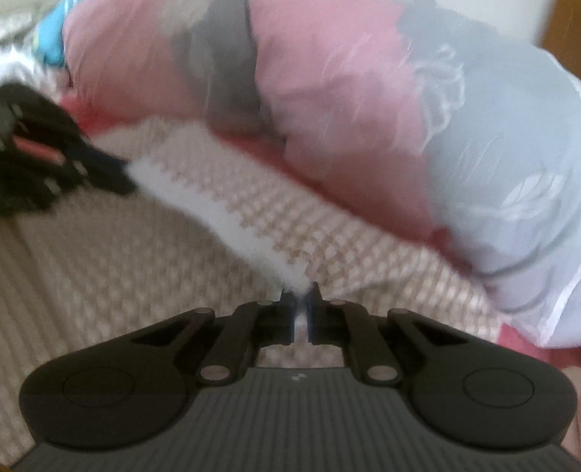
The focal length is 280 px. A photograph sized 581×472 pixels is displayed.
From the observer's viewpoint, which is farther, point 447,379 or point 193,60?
point 193,60

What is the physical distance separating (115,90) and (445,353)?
38.3 centimetres

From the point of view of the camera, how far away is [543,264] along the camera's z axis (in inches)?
5.49

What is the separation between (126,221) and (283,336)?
0.158m

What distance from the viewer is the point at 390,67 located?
15.9 cm

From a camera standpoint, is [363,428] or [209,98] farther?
[209,98]

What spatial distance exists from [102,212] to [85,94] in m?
0.214

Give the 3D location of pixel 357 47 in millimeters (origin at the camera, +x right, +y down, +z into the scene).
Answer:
(47, -134, 168)

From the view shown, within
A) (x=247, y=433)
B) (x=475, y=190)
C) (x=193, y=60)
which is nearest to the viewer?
(x=247, y=433)

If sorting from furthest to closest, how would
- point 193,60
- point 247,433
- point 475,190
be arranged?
point 193,60, point 475,190, point 247,433

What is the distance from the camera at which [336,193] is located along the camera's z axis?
270 millimetres

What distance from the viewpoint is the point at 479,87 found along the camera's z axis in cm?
13.7

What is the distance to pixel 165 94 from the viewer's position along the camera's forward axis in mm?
268

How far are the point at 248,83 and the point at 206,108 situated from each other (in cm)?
6.0

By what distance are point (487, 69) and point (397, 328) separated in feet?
0.609

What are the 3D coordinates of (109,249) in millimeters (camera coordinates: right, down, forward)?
(-126, 10, 170)

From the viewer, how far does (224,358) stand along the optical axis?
6.6cm

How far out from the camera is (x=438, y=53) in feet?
0.499

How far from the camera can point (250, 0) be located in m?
0.195

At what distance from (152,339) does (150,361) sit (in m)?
0.016

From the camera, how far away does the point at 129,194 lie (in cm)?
20.8

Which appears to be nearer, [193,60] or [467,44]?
[467,44]

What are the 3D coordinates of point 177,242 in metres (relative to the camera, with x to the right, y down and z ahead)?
(-0.072, 0.004, 0.172)
